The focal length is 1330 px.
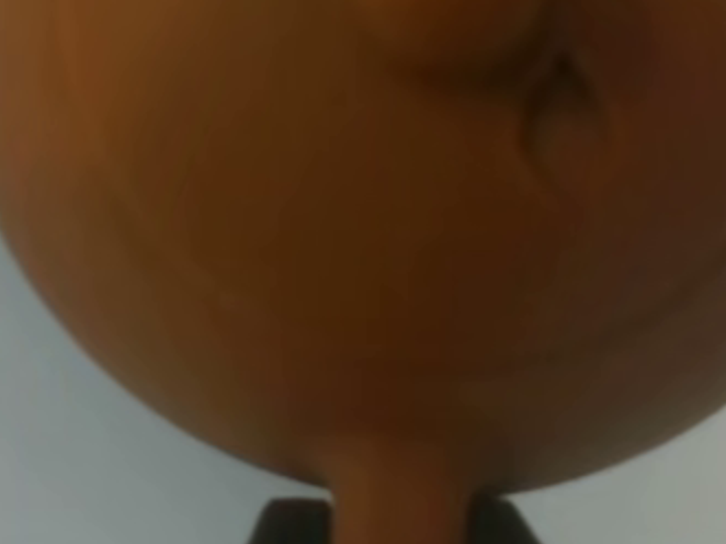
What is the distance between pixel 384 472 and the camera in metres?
0.096

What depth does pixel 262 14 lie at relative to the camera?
88mm

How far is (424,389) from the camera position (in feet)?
0.310

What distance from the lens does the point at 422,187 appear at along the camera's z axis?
90 millimetres

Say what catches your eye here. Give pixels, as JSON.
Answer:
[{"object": "squat round reddish-brown clay teapot", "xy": [435, 64]}]

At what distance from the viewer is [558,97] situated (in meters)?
0.091

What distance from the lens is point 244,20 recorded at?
0.289ft

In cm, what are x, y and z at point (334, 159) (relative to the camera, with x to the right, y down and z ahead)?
(-0.2, -0.8, 9.0)

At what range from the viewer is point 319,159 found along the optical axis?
90 mm

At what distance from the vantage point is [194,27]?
8.9 cm
